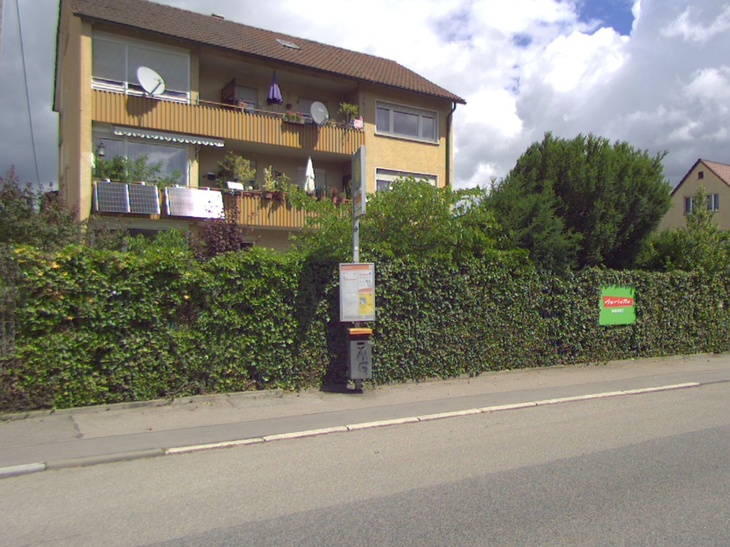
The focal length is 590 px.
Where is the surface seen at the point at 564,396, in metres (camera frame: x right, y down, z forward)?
(2.93, 1.75, 8.51)

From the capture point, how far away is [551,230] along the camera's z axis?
11344 millimetres

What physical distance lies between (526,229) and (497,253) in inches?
34.5

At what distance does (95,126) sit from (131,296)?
12.7m

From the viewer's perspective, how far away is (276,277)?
8.47 meters

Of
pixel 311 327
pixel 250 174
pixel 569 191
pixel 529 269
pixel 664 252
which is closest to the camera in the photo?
pixel 311 327

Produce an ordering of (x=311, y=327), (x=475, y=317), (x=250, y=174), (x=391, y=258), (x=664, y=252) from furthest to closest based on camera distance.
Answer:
1. (x=250, y=174)
2. (x=664, y=252)
3. (x=475, y=317)
4. (x=391, y=258)
5. (x=311, y=327)

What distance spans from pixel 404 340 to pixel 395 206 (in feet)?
9.13

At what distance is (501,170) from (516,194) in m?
1.43

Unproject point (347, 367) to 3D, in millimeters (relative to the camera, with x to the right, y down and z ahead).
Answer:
(-245, 1314, 8523)

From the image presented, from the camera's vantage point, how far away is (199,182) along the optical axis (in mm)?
20980

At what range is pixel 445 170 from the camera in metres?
24.9

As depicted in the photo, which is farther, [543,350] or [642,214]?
[642,214]

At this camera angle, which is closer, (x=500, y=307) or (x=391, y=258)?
(x=391, y=258)

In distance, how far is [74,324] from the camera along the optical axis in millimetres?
7210

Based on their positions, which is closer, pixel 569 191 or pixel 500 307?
pixel 500 307

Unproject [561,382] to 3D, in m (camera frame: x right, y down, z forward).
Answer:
(3.24, 1.72, 9.52)

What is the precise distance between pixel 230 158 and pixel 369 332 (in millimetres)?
12436

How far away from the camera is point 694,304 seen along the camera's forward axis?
13.6 metres

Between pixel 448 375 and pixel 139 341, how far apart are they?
16.1ft

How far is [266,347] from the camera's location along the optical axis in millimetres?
8469

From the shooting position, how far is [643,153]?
1337 centimetres

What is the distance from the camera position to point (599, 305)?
39.6 feet
